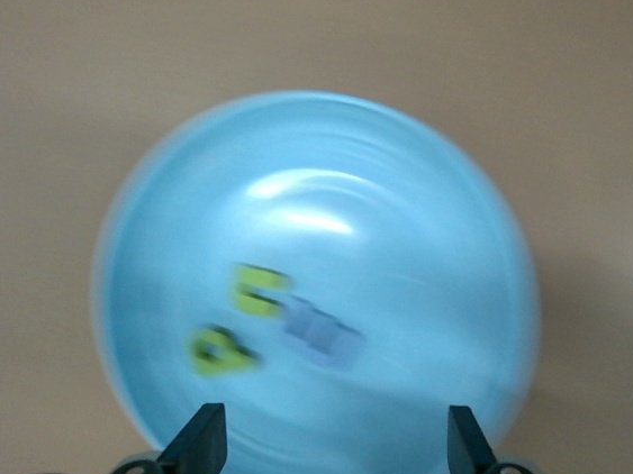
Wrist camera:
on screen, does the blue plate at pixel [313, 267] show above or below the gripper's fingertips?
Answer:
above
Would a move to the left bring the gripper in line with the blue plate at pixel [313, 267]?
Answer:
yes
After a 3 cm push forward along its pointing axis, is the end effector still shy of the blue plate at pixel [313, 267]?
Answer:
yes
